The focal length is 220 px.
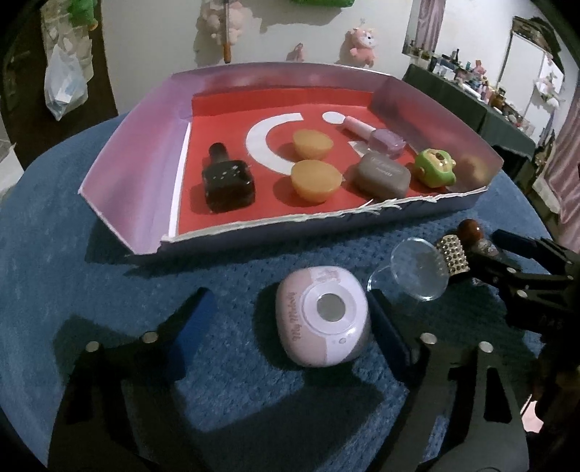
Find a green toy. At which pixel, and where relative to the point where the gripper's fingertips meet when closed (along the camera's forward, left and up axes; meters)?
(435,167), offset (0.038, -0.137, 0.095)

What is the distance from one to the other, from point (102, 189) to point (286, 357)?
0.130 meters

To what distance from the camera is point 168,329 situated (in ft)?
0.236

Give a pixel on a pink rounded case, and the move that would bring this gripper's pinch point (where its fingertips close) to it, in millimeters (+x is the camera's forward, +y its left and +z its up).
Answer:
(323, 320), offset (-39, -16, -3)

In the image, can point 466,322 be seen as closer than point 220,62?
Yes

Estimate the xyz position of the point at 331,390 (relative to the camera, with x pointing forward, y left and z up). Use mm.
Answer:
(91, -22, -80)

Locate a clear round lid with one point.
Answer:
[410, 269]

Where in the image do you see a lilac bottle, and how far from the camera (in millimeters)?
[384,140], 202 millimeters

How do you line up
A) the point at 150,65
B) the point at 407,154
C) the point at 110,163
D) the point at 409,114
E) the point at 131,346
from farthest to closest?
1. the point at 150,65
2. the point at 409,114
3. the point at 407,154
4. the point at 110,163
5. the point at 131,346

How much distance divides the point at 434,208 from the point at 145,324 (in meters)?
0.213

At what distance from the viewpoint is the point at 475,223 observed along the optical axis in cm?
13.9

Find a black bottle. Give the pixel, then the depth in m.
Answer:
[227,182], 0.140 m

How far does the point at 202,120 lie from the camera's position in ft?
0.779

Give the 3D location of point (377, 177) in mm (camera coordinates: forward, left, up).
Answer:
(163, -70, 43)

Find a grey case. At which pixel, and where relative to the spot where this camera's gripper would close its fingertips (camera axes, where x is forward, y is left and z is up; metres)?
[381, 174], offset (0.035, -0.075, 0.081)

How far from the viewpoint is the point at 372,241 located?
149 millimetres

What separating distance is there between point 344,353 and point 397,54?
1625 millimetres

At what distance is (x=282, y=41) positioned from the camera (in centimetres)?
86.1

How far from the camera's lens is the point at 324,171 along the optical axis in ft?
0.529

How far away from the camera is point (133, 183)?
12.1 cm

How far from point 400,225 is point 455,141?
145 millimetres

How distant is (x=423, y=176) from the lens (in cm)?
18.1

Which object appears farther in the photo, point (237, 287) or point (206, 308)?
point (237, 287)
